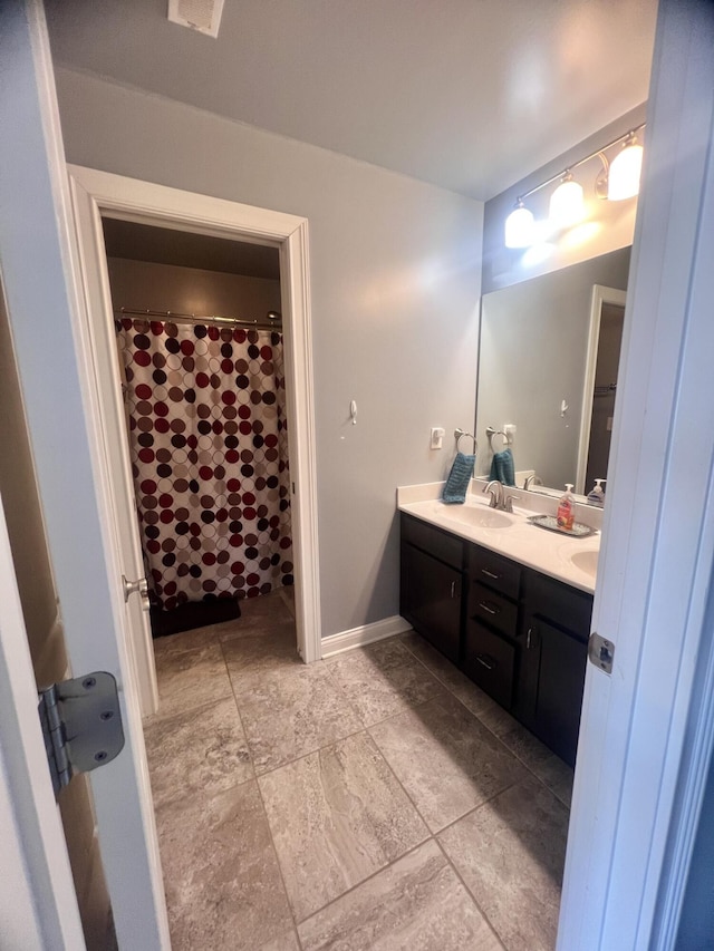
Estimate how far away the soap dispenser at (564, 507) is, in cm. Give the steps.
Opposite edges: (565, 484), (565, 530)
Real size ~ 21.0 cm
Size in the image = 530 - 484 = 46 px
Focal length ~ 380 px
Distance from the camera = focal length * real size / size in the image = 380 * 21.0 / 46 = 173.5 cm
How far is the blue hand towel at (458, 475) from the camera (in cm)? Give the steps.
Opposite edges: (466, 454), (450, 504)
Real size ~ 30.1 cm
Size in the image = sqrt((466 - 450)**2 + (504 - 454)**2) = 52 px
Distance from the camera = focal length * real size / size in the image = 380 * 30.1 / 52 = 220.0 cm
